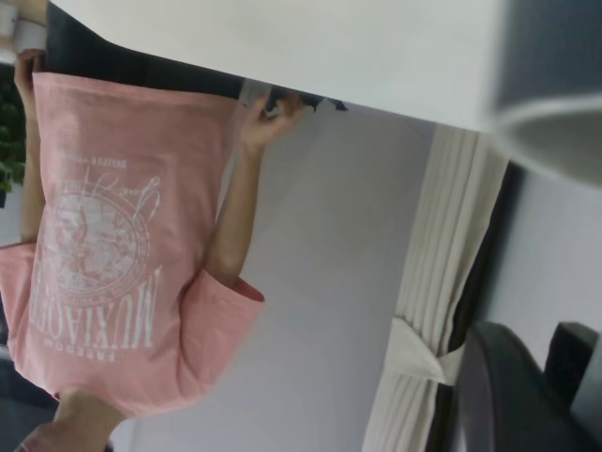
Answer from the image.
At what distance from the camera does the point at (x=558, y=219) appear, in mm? About 798 mm.
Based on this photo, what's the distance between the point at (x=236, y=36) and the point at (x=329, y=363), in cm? About 108.1 cm.
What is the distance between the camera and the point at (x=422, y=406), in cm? About 119.3 cm.
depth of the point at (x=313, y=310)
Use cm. About 142.7 cm.
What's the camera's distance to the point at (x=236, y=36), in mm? About 455 mm.
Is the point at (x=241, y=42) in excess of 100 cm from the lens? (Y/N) N.
